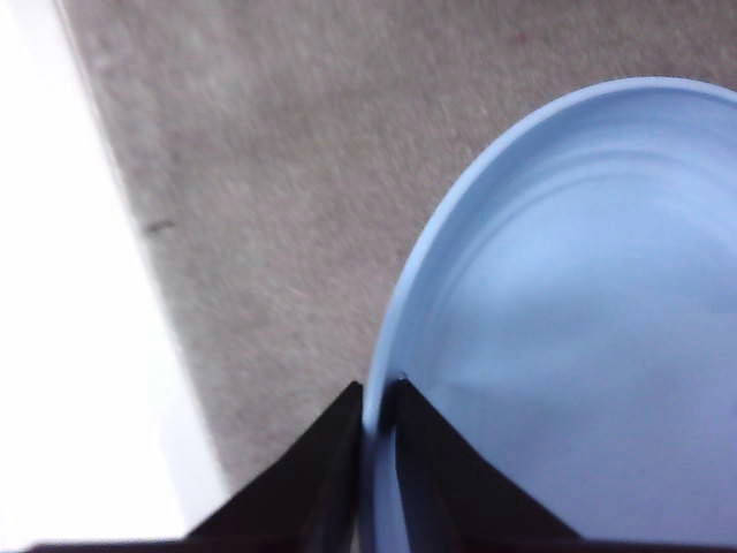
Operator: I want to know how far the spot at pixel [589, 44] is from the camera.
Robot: 182 millimetres
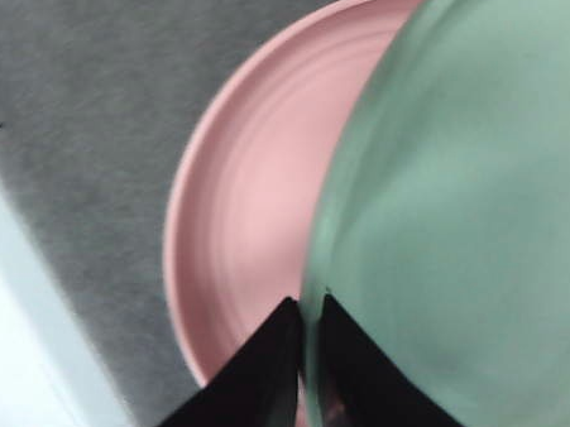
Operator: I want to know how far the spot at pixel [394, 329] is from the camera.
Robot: 140 millimetres
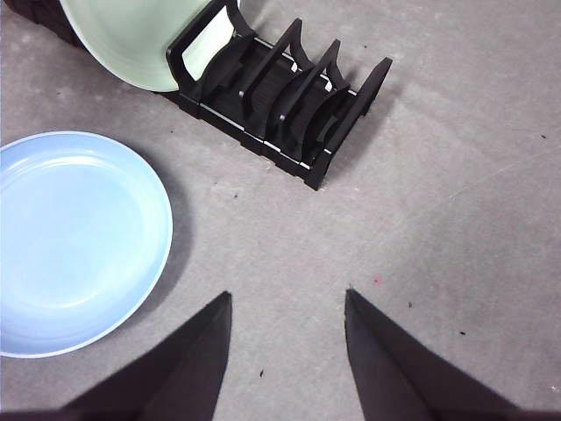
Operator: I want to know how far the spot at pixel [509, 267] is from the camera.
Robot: 388 millimetres
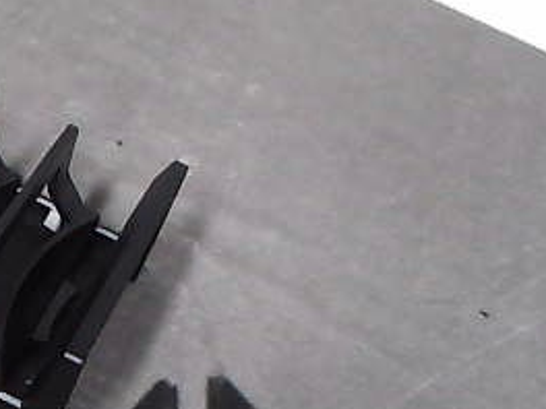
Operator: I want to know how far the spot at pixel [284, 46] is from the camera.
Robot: 633 millimetres
